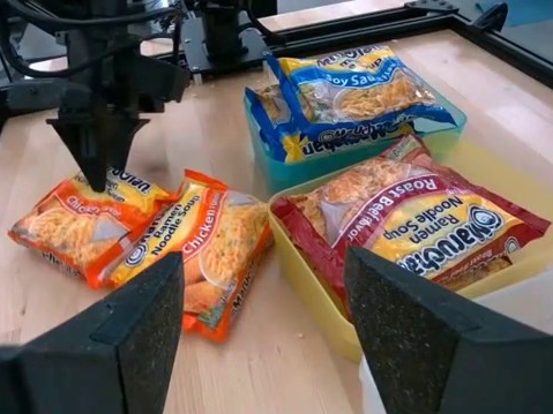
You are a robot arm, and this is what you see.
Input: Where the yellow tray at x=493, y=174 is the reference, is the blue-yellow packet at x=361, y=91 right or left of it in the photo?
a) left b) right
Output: a) left
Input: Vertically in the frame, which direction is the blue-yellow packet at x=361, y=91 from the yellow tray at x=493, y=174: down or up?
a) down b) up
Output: b) up
